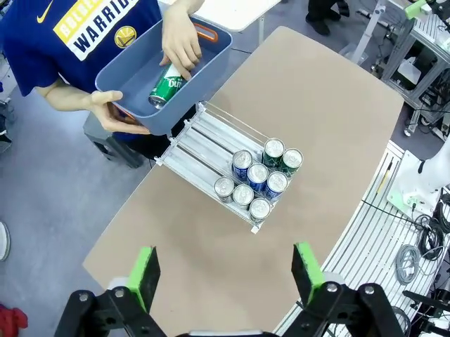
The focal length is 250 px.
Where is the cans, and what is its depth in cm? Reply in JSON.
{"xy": [258, 173], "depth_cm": 60.9}
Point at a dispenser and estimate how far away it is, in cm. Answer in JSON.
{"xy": [204, 137], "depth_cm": 80.1}
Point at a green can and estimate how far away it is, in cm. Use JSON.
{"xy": [167, 84], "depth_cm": 50.6}
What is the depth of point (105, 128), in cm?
47.8
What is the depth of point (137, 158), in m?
1.701
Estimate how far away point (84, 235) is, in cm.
162.7
